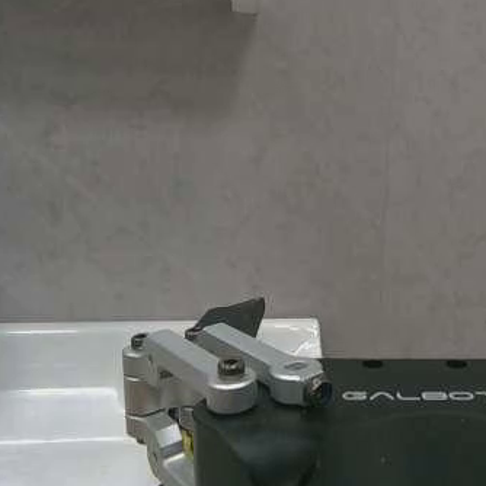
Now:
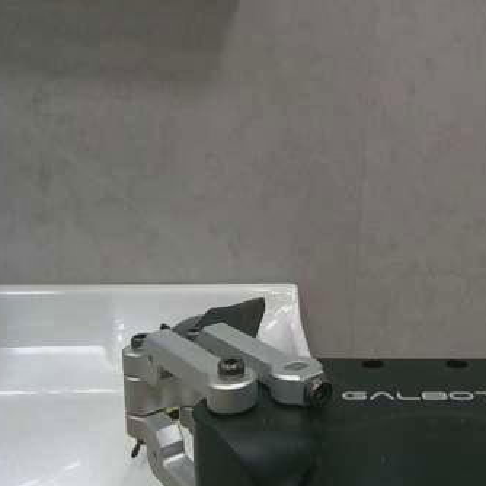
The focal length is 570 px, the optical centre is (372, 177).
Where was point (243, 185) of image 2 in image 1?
[261, 216]
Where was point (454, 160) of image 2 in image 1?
[482, 186]
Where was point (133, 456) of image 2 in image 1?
out of view
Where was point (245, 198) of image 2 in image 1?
[263, 230]
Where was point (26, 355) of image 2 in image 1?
[36, 398]
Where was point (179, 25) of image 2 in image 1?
[193, 51]
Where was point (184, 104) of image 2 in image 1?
[198, 132]
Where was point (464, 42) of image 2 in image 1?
out of view
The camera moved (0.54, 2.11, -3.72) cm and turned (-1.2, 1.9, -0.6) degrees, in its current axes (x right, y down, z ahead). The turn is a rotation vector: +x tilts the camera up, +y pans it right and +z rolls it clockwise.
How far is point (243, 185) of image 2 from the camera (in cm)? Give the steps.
Same point in image 1: (261, 216)
Lens distortion: small
Corrected for the turn = (261, 216) rotated by (1.2, -1.9, 0.6) degrees = (241, 203)
Parallax in y = 203 - 185 = 18 px
Pixels from centre = 203 - 177 = 26 px
Depth = (focal length × move down - pixels from centre × move ahead) / parallax = (570 × 2.11 - 26 × (-3.72)) / 18 = (1202.7 - (-96.72)) / 18 = 1299.42 / 18 = 72.2 cm
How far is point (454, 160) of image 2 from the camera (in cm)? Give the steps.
Same point in image 1: (482, 186)
Lens distortion: small
Corrected for the turn = (482, 186) rotated by (1.2, -1.9, 0.6) degrees = (462, 175)
Parallax in y = 175 - 160 = 15 px
Pixels from centre = 175 - 177 = -2 px
Depth = (focal length × move down - pixels from centre × move ahead) / parallax = (570 × 2.11 - (-2) × (-3.72)) / 15 = (1202.7 - 7.44) / 15 = 1195.26 / 15 = 79.7 cm
